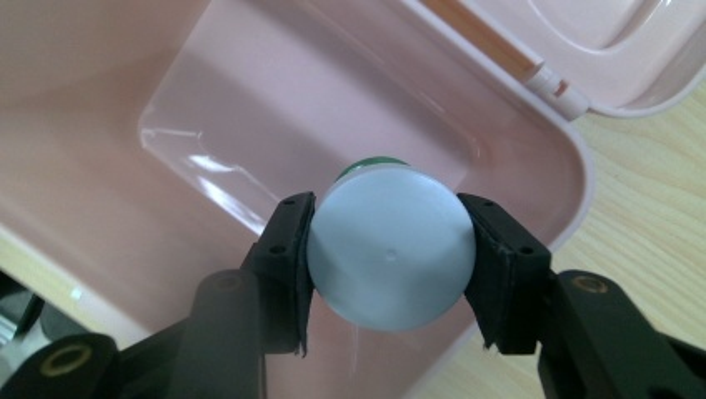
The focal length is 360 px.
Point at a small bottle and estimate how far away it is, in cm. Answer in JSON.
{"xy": [390, 245], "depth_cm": 8.5}
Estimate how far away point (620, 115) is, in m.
0.117
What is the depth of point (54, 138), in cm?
18.8
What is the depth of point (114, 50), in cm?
20.1
